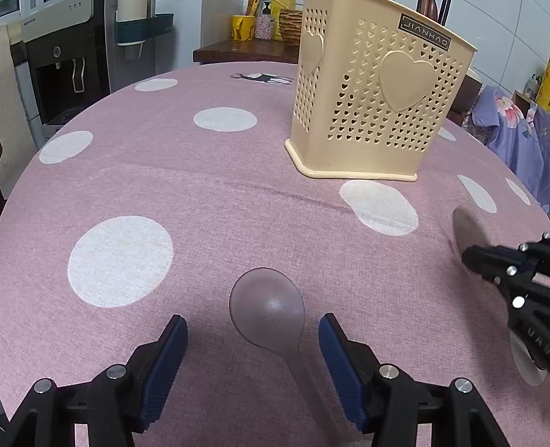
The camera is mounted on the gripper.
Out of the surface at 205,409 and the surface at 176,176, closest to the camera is the surface at 205,409.
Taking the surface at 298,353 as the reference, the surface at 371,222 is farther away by 0.07 metres.
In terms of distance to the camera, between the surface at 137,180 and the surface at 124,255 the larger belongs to the surface at 137,180.
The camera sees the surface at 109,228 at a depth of 0.15 metres.
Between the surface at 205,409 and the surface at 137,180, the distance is 0.17 metres.
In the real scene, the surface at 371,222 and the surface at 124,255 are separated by 0.17 metres, point to point.
